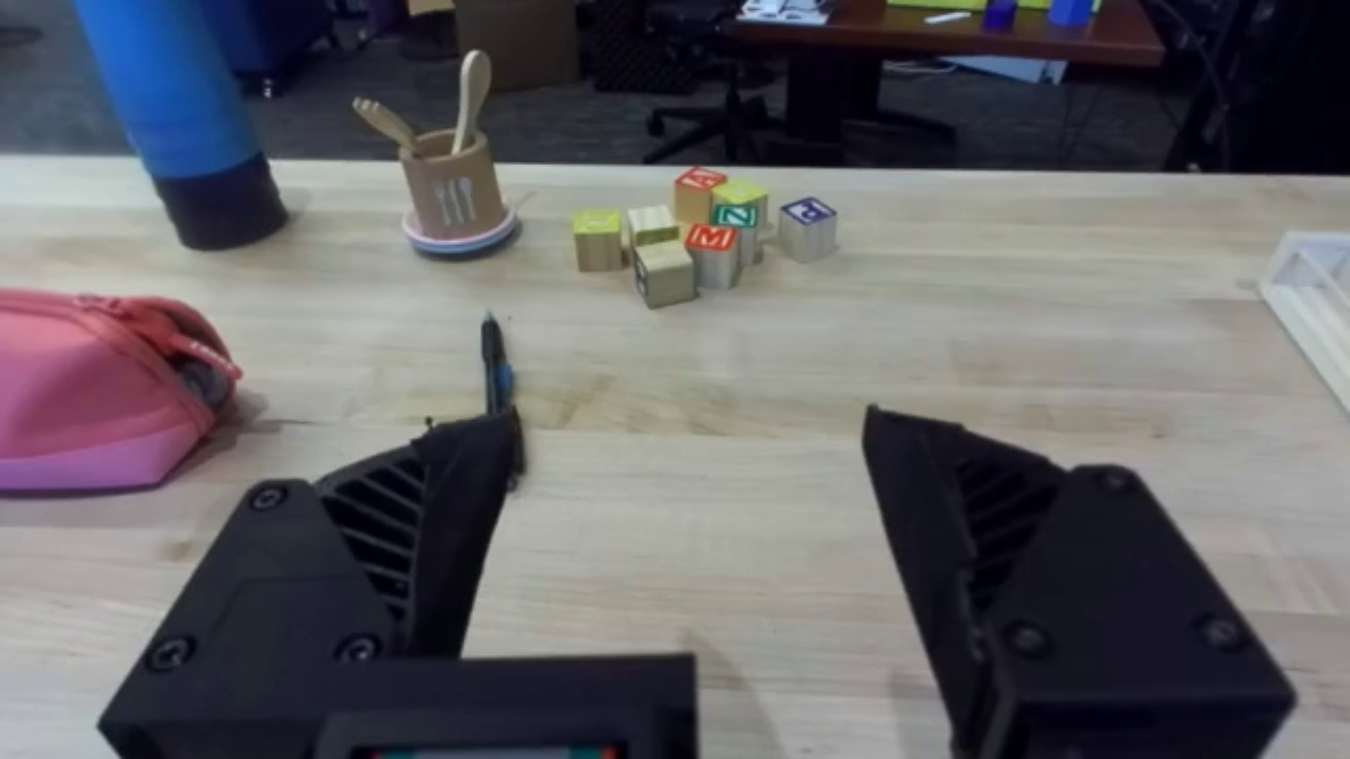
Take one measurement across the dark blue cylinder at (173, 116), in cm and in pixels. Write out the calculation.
Physical size ≈ 7.5 cm
Edges: (128, 138), (237, 87)
Size in pixels = √((237 − 128)² + (138 − 87)²) = 120 px
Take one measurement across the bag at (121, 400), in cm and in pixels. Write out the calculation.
Physical size ≈ 9.2 cm
Edges: (121, 298), (121, 485)
Size in pixels = 485 − 298 = 187 px
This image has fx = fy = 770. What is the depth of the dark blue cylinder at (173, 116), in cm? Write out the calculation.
Distance = focal length × physical size / size in pixels = 770 × 7.5 / 120 = 48.1 cm
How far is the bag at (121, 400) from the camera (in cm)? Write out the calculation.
Distance = focal length × physical size / size in pixels = 770 × 9.2 / 187 = 37.9 cm
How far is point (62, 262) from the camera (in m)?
0.540
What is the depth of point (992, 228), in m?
0.560
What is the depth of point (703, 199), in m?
0.551
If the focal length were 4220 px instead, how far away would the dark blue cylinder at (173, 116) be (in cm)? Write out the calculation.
Distance = focal length × physical size / size in pixels = 4220 × 7.5 / 120 = 263.8 cm
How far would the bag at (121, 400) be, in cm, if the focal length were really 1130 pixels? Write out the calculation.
Distance = focal length × physical size / size in pixels = 1130 × 9.2 / 187 = 55.6 cm
